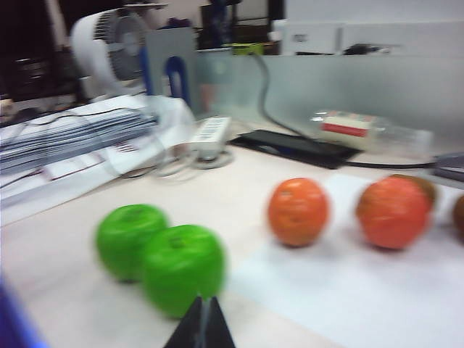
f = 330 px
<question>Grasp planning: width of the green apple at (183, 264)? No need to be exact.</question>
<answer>0.07 metres</answer>
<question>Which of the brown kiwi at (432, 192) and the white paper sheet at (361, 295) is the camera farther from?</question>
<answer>the brown kiwi</answer>
